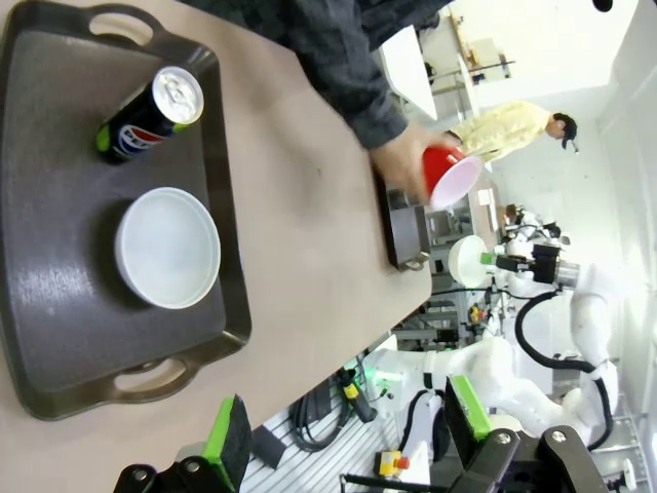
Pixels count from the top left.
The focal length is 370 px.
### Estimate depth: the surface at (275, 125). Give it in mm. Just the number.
602

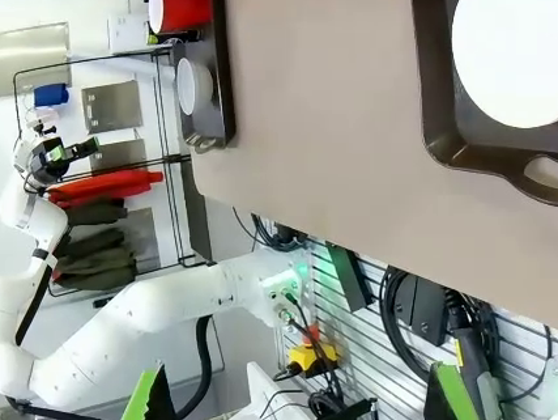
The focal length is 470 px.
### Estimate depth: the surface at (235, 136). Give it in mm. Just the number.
870

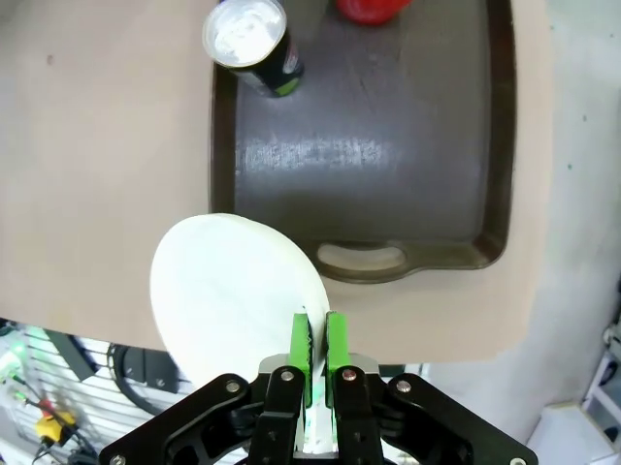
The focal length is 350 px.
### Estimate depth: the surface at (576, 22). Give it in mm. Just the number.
1020

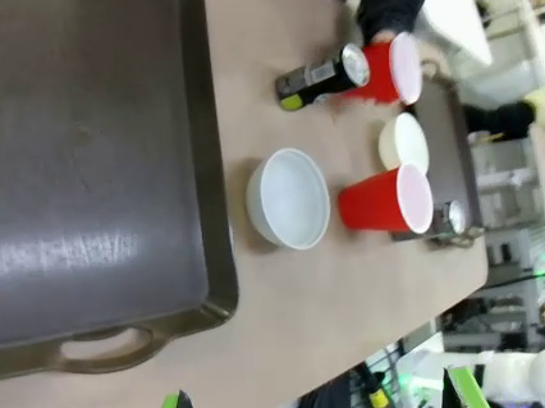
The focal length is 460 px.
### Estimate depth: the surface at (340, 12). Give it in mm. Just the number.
802

